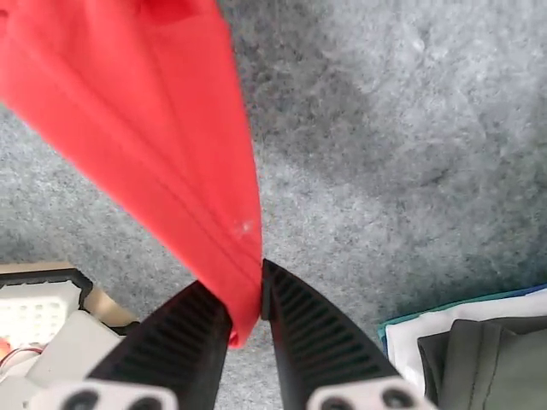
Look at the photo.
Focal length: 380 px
### Can you see whether the point at x=410, y=289 or the point at x=249, y=29 is farther from the camera?
Options: the point at x=249, y=29 | the point at x=410, y=289
the point at x=410, y=289

### For this image, determine the depth of the point at x=485, y=15.
Options: 15.5cm | 30.1cm | 58.1cm
15.5cm

### Quick one: the point at x=402, y=93 nearer the lens than the point at x=44, y=302?
Options: No | Yes
Yes

### Tell which is farther away: the point at x=98, y=253 or the point at x=399, y=178.
Options: the point at x=399, y=178 | the point at x=98, y=253
the point at x=98, y=253

### what's the real distance the point at x=402, y=93 to the point at x=98, y=253
Options: 28.4cm | 19.0cm
19.0cm

### Now find how far the point at x=249, y=29 is from the point at x=410, y=289.
Options: 16.4cm | 24.8cm | 10.8cm | 7.2cm
16.4cm

